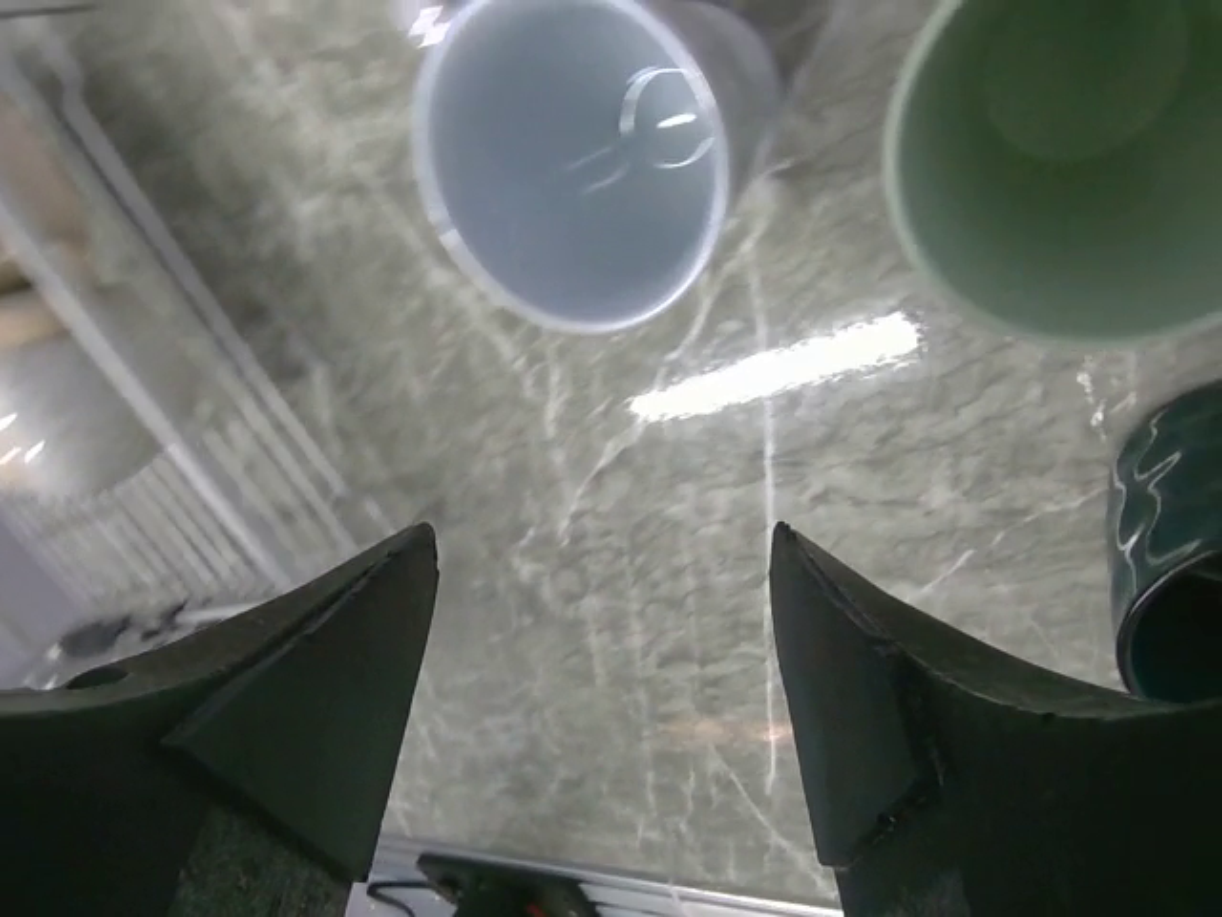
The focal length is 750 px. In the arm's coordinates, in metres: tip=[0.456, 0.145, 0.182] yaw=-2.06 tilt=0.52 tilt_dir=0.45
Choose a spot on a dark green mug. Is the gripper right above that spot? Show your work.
Dark green mug: pixel (1165, 507)
Where the gripper would land: (803, 281)
Error right in the picture: about 0.118 m
Error up in the picture: about -0.029 m
Picture right, in the arm's axes = (cos(yaw), sin(yaw)) = (cos(-2.06), sin(-2.06)) = (-0.470, -0.883)
Picture up, in the arm's axes = (-sin(yaw), cos(yaw)) = (0.883, -0.470)
Move = error right * picture right + error up * picture up = 0.118 * (-0.470, -0.883) + (-0.029) * (0.883, -0.470) = (-0.081, -0.091) m
Goal = tip + move = (0.456, 0.145) + (-0.081, -0.091) = (0.375, 0.054) m
Distance to move = sqrt((-0.081)^2 + (-0.091)^2) = 0.122 m
Lined up (within 0.02 m)? 0.122 >= 0.02, so no
